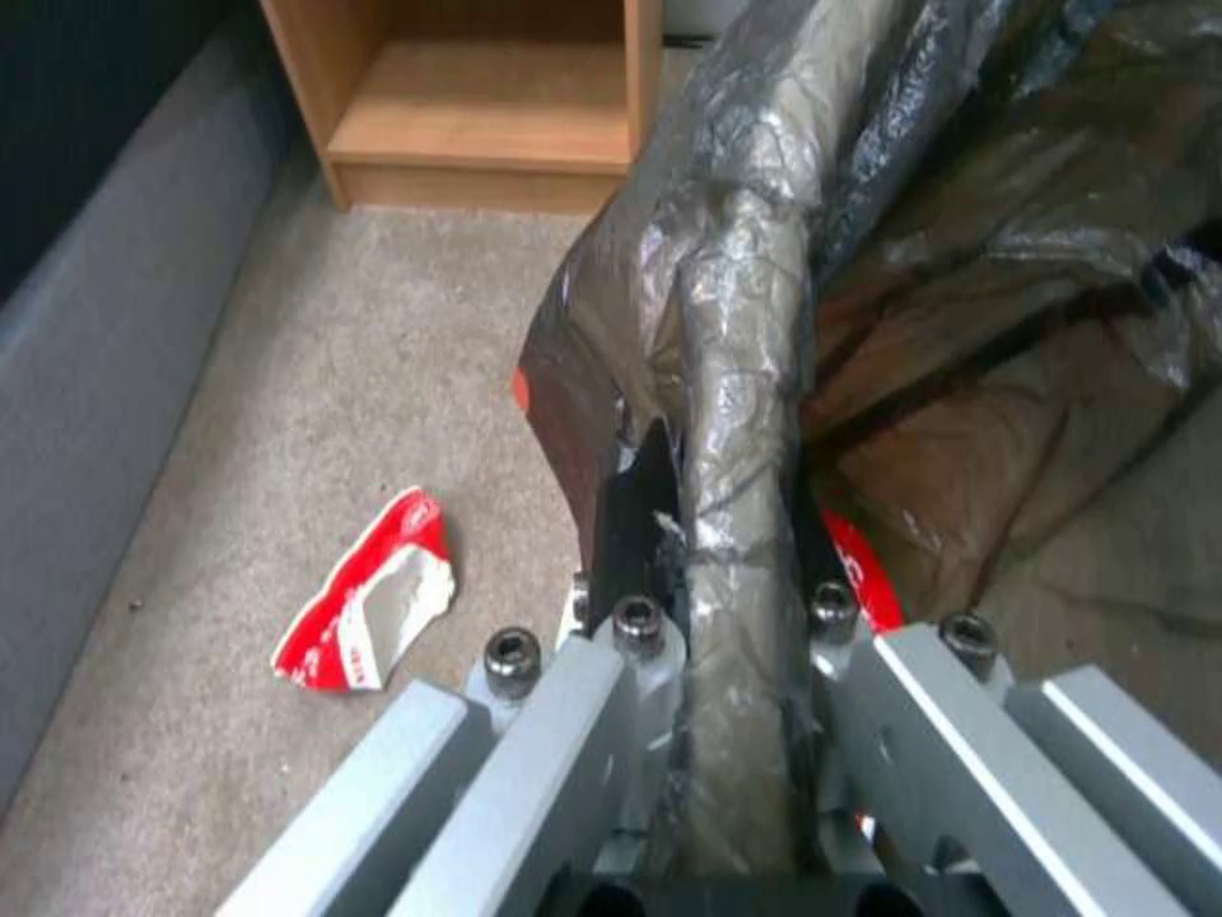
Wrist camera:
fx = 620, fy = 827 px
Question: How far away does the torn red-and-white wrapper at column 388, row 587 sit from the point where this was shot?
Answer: approx. 49.8 cm

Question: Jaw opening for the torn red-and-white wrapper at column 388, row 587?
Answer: approx. 8.8 cm

